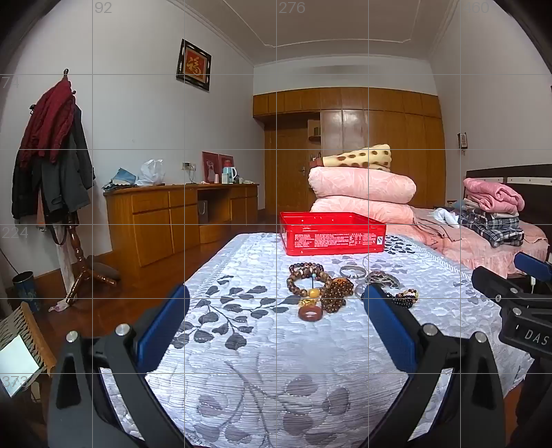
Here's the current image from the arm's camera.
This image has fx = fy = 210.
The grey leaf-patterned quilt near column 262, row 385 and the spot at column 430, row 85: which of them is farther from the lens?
the spot at column 430, row 85
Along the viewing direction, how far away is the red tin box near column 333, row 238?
0.45 metres
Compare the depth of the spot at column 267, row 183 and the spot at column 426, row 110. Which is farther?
the spot at column 267, row 183
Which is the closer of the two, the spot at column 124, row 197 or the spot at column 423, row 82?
the spot at column 124, row 197
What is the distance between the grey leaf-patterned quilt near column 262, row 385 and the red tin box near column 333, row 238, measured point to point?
0.36 metres
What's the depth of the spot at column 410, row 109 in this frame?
2.77 metres
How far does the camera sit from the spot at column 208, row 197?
2.50 metres
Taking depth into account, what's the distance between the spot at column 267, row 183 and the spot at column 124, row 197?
3.43 metres
